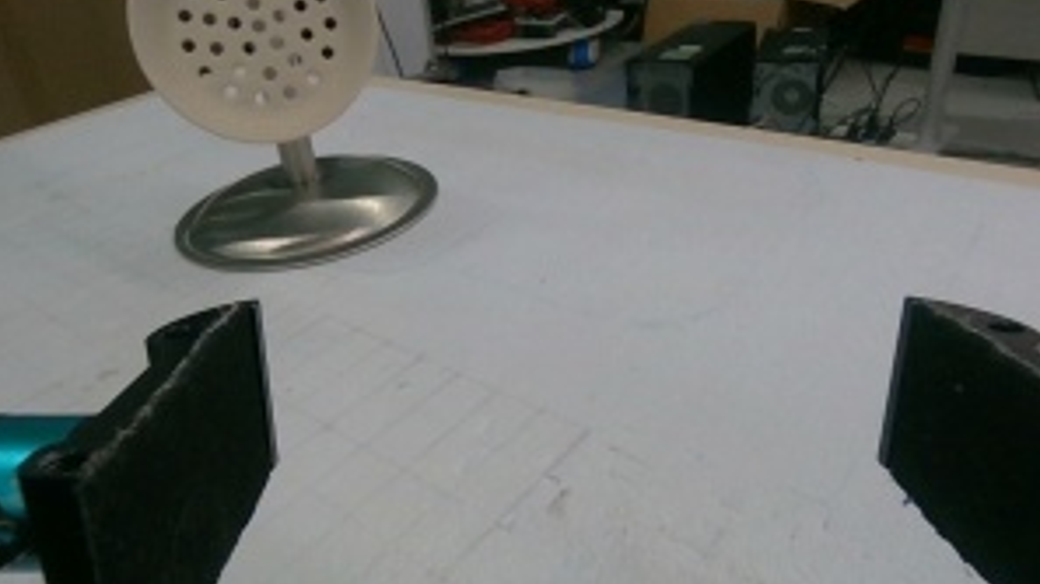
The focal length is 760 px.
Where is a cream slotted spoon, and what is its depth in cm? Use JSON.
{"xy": [253, 22], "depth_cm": 36.6}
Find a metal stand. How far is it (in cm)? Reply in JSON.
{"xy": [313, 208], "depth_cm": 41.4}
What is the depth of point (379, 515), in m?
0.228
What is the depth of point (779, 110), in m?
1.698
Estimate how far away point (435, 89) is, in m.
0.614
